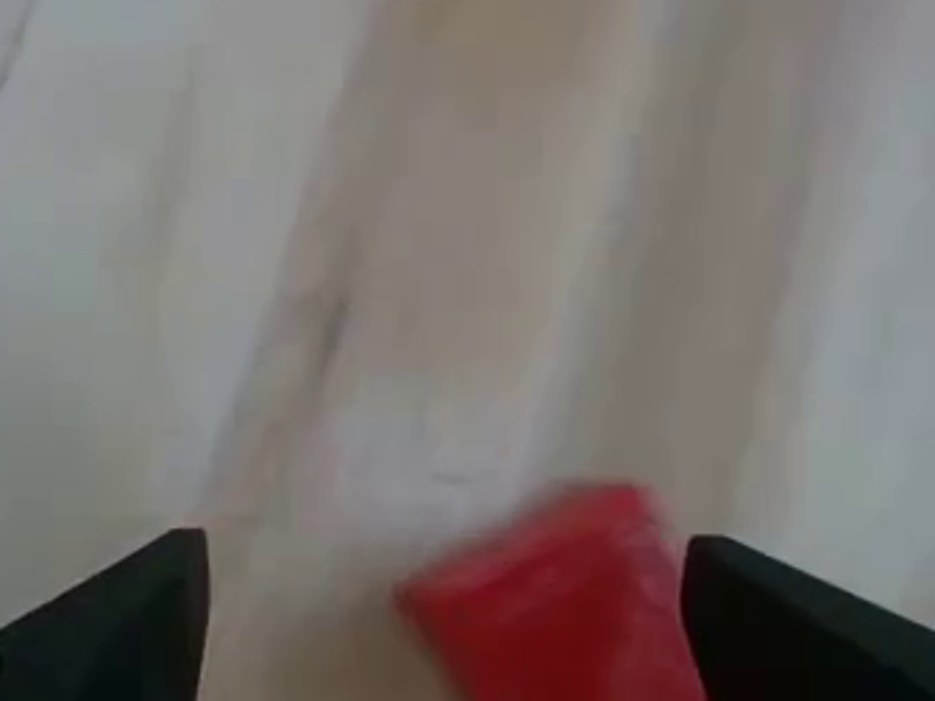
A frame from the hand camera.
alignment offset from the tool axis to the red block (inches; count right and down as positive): (+0.6, +0.6)
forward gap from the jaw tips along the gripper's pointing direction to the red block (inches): 0.6
